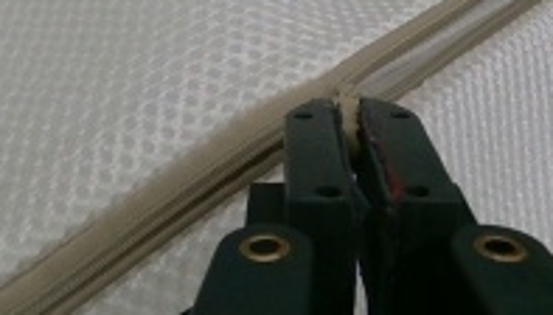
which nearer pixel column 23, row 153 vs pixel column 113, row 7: pixel column 23, row 153
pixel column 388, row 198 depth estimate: 8.3 centimeters
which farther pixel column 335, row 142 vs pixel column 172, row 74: pixel column 172, row 74
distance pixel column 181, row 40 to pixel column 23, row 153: 5.2 centimeters
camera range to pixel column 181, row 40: 17.2 centimeters
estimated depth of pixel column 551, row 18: 19.5 centimeters
